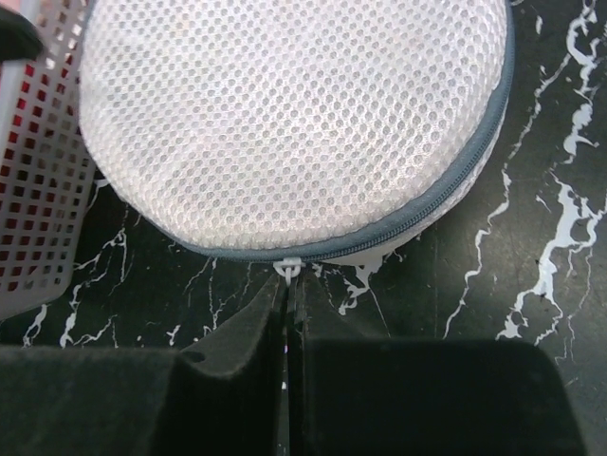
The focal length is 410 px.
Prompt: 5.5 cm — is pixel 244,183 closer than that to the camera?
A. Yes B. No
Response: B.

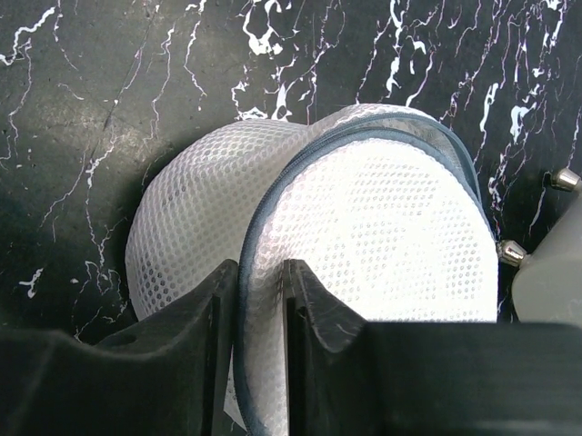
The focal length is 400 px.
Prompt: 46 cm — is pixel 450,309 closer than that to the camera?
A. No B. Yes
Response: B.

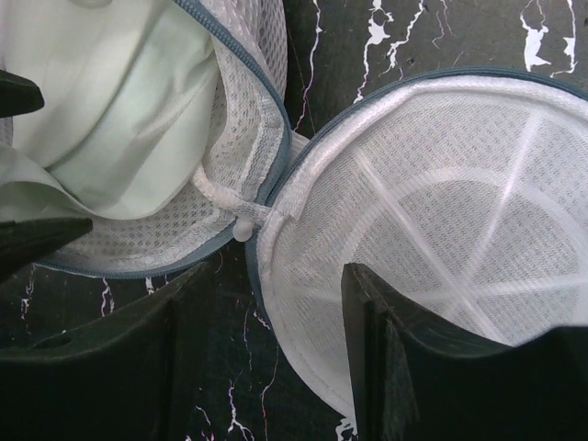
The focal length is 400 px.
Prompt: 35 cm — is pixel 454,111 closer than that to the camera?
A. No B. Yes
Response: B.

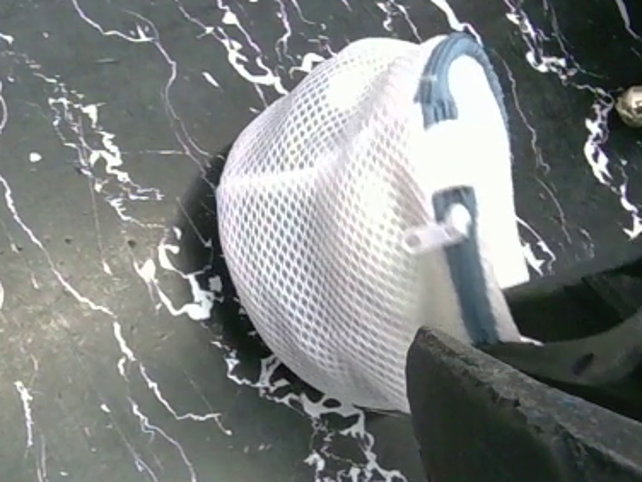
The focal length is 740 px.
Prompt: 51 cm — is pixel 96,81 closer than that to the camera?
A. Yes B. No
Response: A.

